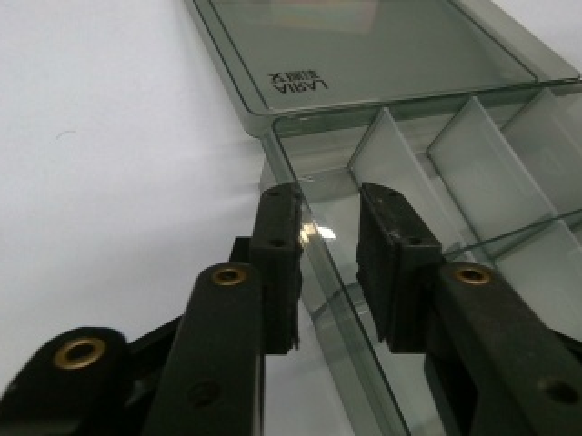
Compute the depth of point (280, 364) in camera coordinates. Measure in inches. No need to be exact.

6

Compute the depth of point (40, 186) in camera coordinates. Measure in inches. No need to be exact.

6

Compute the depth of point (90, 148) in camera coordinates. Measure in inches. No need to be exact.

7

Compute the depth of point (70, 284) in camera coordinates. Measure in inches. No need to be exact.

5

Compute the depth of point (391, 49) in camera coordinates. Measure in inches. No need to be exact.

9

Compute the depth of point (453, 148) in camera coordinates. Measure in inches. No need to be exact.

7

